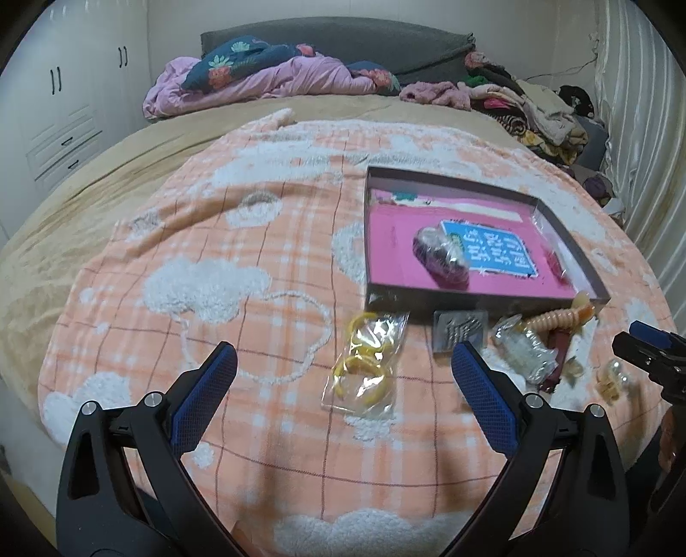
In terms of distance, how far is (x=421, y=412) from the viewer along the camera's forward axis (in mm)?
165

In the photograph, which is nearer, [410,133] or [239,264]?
[239,264]

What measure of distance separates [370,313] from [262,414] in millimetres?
114

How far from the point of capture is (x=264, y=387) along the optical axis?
172 millimetres

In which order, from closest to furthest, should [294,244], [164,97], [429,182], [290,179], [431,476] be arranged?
[431,476] < [294,244] < [429,182] < [290,179] < [164,97]

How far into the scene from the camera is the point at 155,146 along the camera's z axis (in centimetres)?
64.4

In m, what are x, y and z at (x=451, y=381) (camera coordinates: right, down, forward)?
(0.085, 0.085, 0.181)

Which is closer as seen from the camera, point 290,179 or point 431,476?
point 431,476

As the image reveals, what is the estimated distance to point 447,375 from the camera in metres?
0.18

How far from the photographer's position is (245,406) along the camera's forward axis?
16.2cm

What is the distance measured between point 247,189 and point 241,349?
0.22 meters

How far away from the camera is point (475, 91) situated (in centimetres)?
127.0

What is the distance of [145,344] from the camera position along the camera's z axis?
7.10 inches

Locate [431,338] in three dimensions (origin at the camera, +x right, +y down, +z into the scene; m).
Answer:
(0.073, 0.055, 0.206)

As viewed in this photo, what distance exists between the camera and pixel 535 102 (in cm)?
113.2

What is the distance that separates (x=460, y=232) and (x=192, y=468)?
36.5cm

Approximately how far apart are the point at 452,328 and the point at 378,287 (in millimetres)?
67

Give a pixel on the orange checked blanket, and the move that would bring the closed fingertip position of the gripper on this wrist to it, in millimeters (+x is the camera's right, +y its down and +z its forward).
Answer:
(266, 265), offset (-76, -42, 127)
